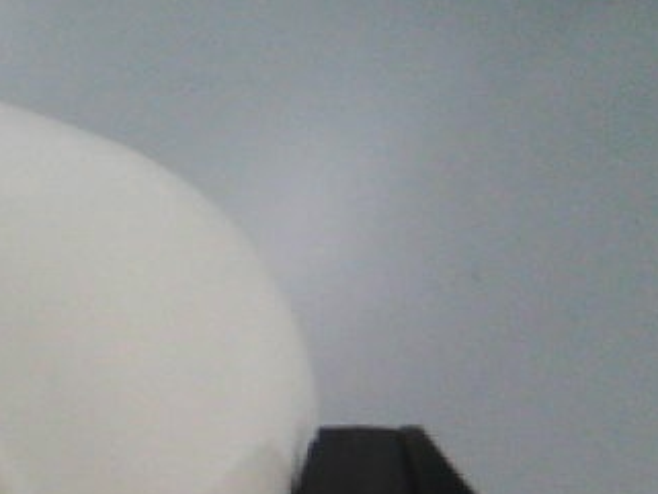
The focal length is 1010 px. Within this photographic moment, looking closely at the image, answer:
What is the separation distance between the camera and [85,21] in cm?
154.2

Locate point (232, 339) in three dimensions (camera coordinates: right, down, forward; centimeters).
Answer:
(-2.7, 2.6, 27.8)

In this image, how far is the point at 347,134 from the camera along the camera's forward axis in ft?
4.609

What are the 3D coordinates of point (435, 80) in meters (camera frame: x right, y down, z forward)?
(0.152, -0.240, 1.464)

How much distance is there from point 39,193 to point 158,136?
118.4 centimetres

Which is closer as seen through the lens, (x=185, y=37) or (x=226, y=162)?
(x=226, y=162)

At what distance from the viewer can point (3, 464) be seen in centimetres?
17.2

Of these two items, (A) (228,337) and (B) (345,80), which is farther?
(B) (345,80)

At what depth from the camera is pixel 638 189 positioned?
4.410 feet

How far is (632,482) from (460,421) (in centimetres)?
18.8

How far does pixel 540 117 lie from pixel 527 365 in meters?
0.395

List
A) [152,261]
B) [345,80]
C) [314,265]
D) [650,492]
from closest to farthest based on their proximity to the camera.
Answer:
1. [152,261]
2. [650,492]
3. [314,265]
4. [345,80]

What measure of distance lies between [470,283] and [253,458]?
115.7 cm

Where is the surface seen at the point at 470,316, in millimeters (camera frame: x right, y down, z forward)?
(168, 83, 1231)

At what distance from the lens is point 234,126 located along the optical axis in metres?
1.413

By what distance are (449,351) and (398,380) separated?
72mm

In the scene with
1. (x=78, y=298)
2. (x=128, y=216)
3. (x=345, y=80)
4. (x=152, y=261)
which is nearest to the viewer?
(x=78, y=298)

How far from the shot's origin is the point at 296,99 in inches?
56.85

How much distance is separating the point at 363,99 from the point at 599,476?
0.610 metres

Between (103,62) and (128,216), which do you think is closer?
(128,216)

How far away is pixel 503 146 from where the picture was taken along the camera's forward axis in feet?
4.557

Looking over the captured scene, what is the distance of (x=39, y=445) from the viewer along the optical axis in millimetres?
173

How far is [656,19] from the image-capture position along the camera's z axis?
5.028 ft
